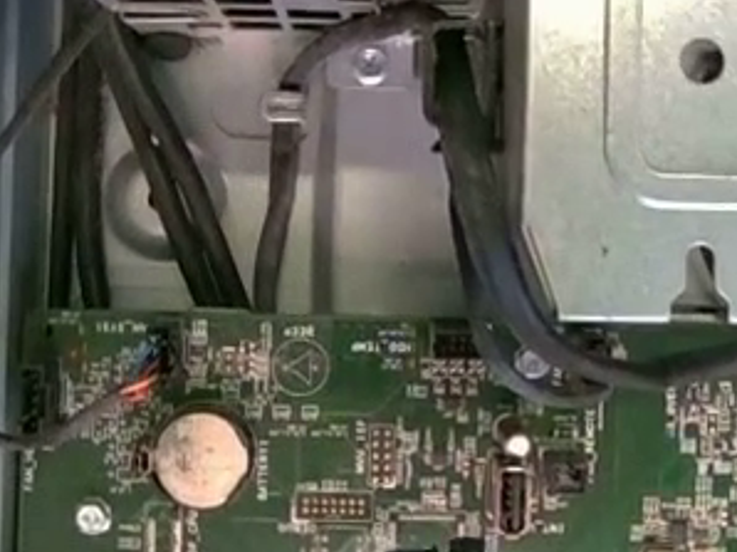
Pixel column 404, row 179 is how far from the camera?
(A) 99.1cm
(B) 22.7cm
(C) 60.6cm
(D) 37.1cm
B
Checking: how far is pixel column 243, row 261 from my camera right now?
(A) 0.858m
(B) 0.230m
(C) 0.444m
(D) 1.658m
B
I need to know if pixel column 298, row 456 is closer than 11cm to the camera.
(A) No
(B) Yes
A
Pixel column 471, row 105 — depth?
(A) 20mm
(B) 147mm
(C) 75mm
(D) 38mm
B
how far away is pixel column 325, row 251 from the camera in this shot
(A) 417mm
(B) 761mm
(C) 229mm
C
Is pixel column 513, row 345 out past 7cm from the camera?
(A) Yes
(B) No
A
